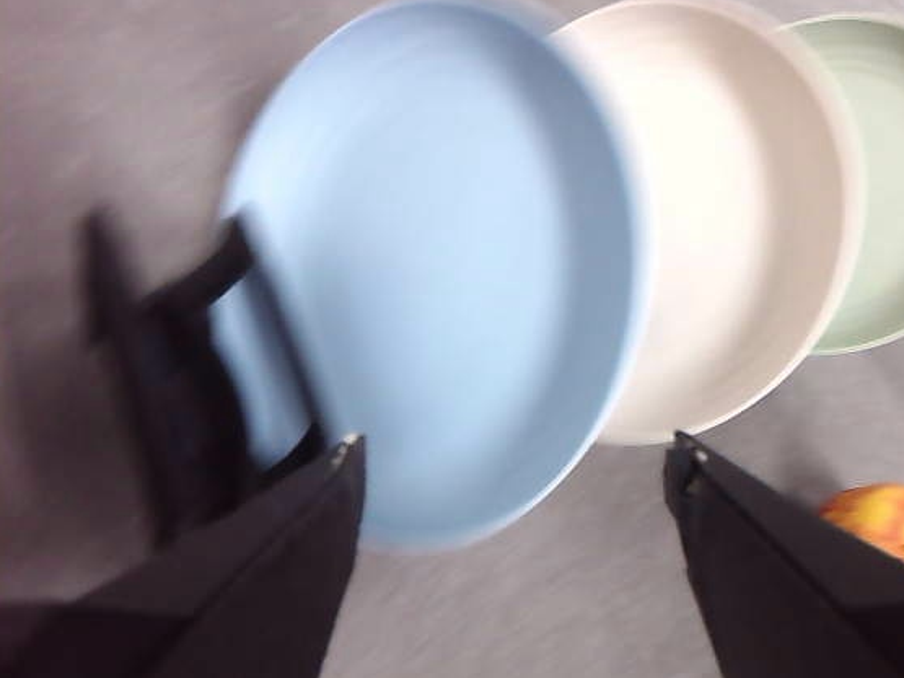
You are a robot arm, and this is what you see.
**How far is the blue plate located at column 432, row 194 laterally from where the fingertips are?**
Left 35mm

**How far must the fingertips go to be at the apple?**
~318mm

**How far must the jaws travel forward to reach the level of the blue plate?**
~183mm

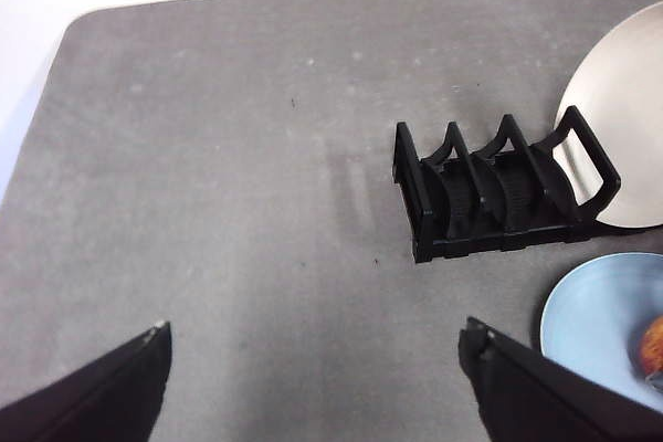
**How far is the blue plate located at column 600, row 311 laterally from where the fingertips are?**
Right 247mm

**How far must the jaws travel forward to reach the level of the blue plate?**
~274mm

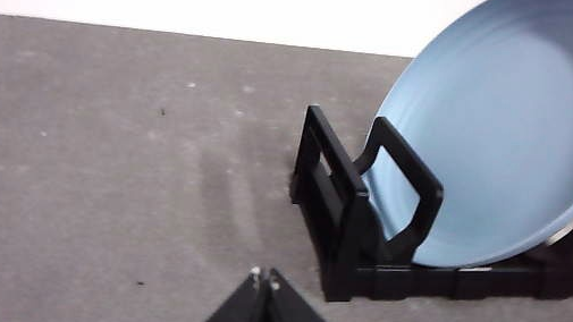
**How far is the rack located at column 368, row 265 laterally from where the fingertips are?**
Right 63mm

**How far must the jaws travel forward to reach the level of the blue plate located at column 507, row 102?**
~229mm

